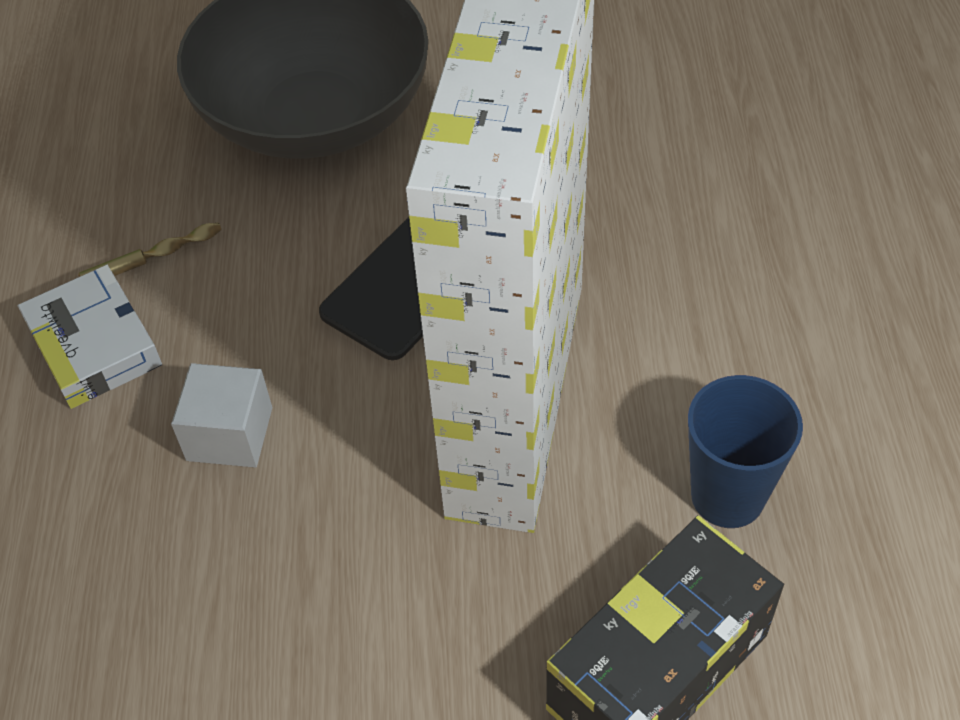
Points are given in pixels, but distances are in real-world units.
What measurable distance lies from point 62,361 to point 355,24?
0.393m

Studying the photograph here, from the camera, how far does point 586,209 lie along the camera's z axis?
40.17 inches

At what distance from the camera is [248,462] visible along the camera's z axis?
0.888m

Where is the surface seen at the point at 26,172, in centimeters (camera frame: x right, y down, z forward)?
(-36.5, -15.1, 106.5)

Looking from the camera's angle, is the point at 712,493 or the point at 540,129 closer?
the point at 540,129

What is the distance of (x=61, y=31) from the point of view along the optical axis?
45.88 inches

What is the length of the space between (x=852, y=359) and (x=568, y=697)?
341mm

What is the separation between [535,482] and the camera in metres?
0.815

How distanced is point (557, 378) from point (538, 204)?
26.1 centimetres

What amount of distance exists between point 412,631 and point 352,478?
0.119m

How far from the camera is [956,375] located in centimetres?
91.8

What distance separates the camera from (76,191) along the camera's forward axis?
1.051 meters

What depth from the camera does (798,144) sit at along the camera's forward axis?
1053 millimetres

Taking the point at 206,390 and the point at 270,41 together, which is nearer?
the point at 206,390

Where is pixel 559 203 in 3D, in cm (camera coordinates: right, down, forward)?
(4.4, -8.6, 72.5)

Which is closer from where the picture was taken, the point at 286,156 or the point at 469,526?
the point at 469,526

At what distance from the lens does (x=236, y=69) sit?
110.3 centimetres
